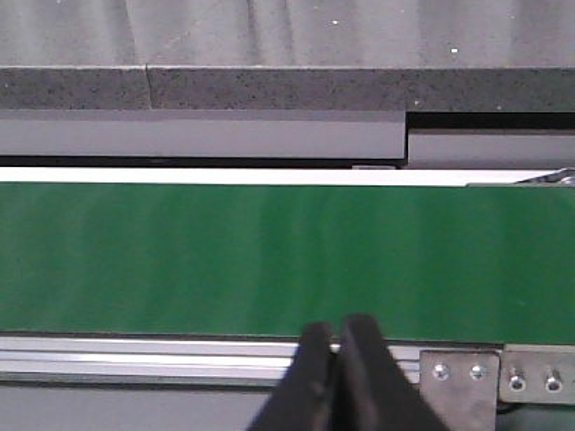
[INFO] the bolted metal bracket left/right of gripper: Right.
[INFO] tool tip to the bolted metal bracket along axis: 149 millimetres.
[INFO] Fingers up or down in cam image for the bolted metal bracket: Down.
